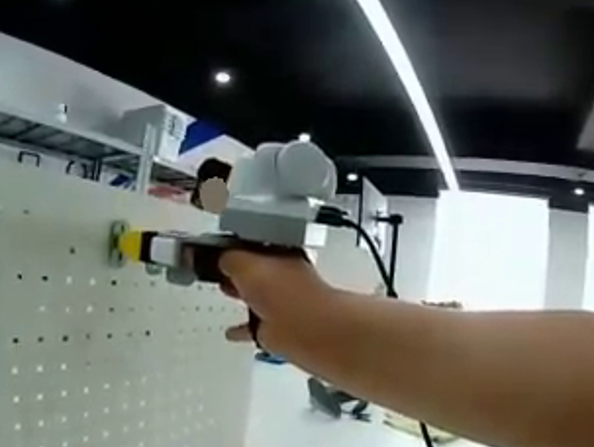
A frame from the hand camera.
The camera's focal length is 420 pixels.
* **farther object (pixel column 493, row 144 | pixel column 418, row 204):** pixel column 418, row 204
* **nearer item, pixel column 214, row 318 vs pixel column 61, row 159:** pixel column 214, row 318
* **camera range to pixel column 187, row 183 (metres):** 3.4
